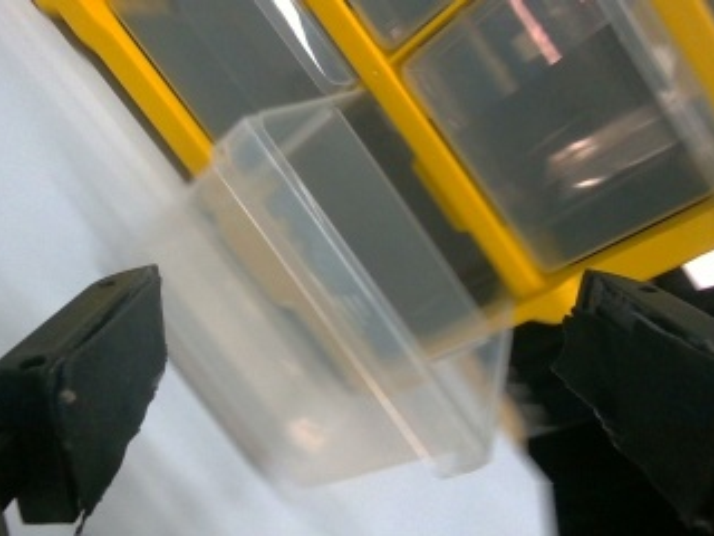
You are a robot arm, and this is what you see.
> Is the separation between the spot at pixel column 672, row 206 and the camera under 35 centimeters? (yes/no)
yes
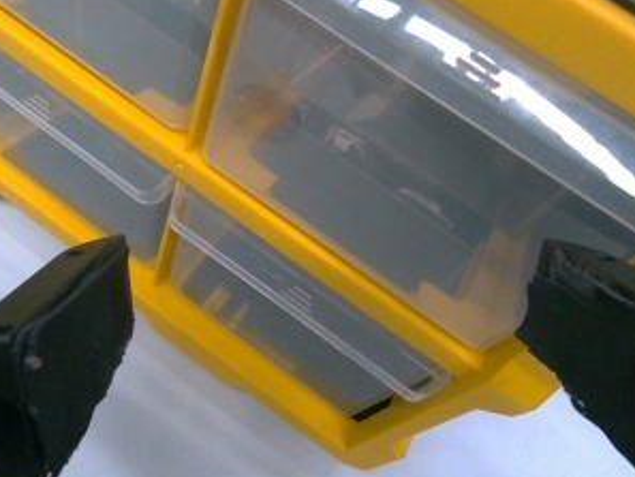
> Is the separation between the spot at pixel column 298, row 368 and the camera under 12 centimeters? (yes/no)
no
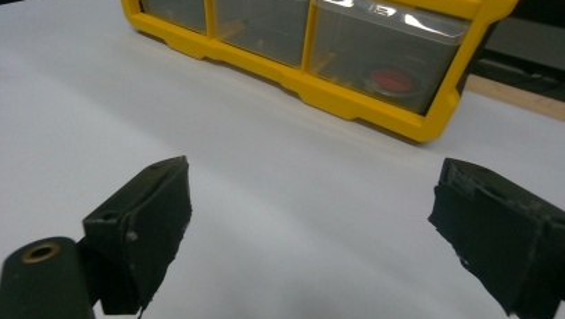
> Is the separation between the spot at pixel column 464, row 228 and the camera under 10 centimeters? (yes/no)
yes
